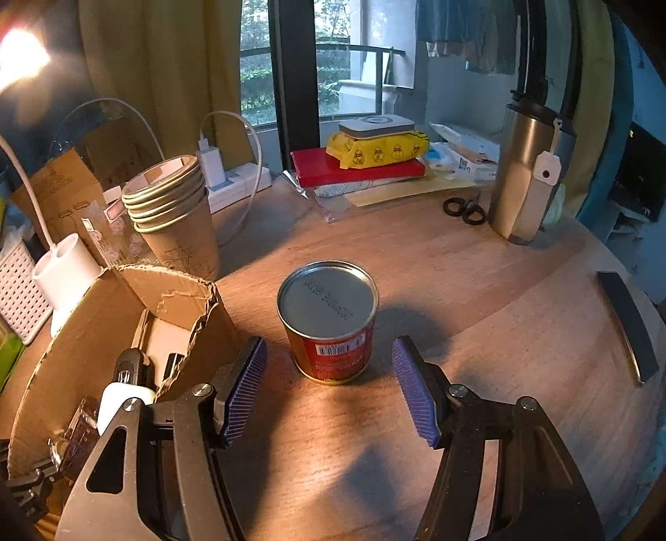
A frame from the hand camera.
Q1. At what distance from the camera does the steel tumbler at (529, 175) appear?
A1. 18.4 centimeters

Q2. Work out how far the spot at (326, 399) is from the camera's viewpoint.
A2. 15.3 centimeters

Q3. What is the depth value of the point at (329, 172)?
A3. 31.3 centimeters

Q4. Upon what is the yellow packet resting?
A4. On a flat red object

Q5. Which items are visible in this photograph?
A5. A can, an open cardboard box, stacked paper cups, a lamp, a yellow packet, scissors and a metal tumbler are visible.

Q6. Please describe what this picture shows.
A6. The picture shows a two-fingered gripper over a wooden table by a window, with various household items spread across the surface.

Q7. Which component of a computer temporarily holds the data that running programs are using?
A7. Random-access memory (RAM)

Q8. Check: the red tin can at (329, 321) nearer than 20 centimeters to camera?
A8. yes

